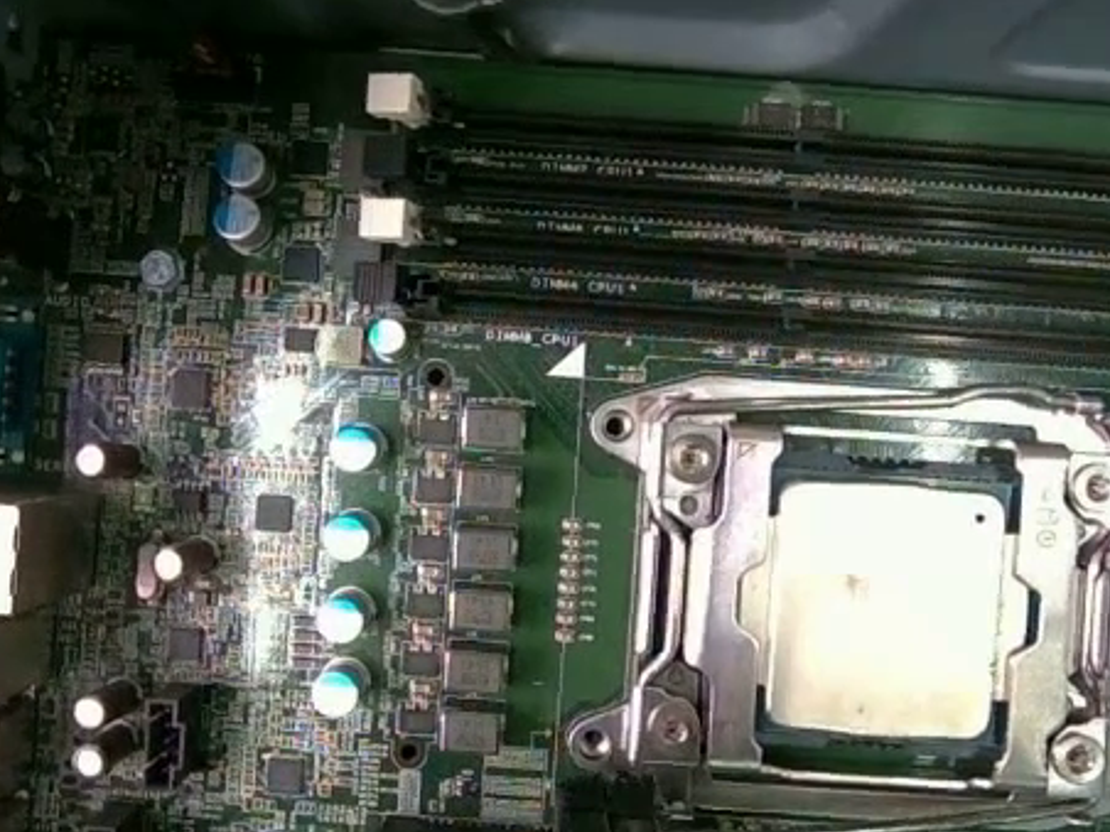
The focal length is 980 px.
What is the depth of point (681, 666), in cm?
16.6
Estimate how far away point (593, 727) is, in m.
0.169
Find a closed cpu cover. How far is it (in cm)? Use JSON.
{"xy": [693, 592], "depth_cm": 16.5}
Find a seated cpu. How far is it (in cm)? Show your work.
Position in the image: (885, 614)
Edge pixels: (877, 734), (885, 484)
Size in pixels = √((885 - 877)² + (734 - 484)²) = 250 px
Real size ≈ 4.2 cm
Depth = focal length · real size / size in pixels = 980 · 4.2 / 250 = 16.5 cm
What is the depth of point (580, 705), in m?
0.170
